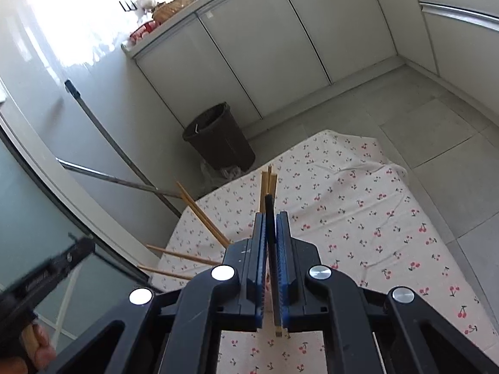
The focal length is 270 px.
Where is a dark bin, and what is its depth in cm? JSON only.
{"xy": [212, 133], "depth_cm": 111.3}
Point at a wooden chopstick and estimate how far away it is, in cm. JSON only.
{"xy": [215, 230], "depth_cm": 38.0}
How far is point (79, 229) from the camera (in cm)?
49.7
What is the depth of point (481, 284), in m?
0.405
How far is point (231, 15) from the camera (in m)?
1.092
